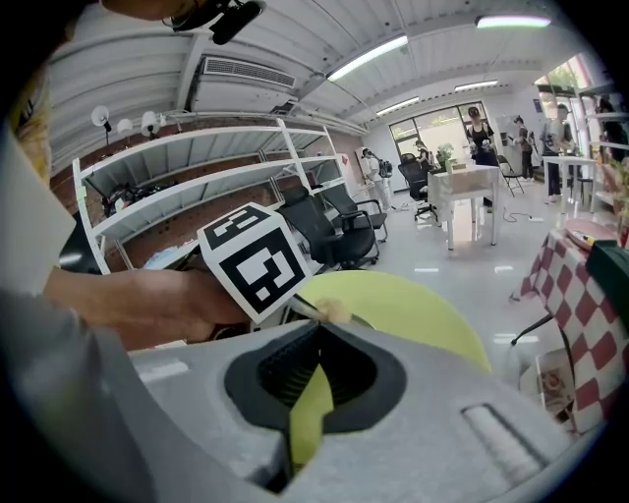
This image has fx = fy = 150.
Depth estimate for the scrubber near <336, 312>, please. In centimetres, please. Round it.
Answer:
21 centimetres
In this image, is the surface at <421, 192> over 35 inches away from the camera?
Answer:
Yes
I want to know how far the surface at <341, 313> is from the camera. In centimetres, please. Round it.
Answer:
21 centimetres
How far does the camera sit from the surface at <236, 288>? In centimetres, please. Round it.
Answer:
10 centimetres
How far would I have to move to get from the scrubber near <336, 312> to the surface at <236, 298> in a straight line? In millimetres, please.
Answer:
158 millimetres
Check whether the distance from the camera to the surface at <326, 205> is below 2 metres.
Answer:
No
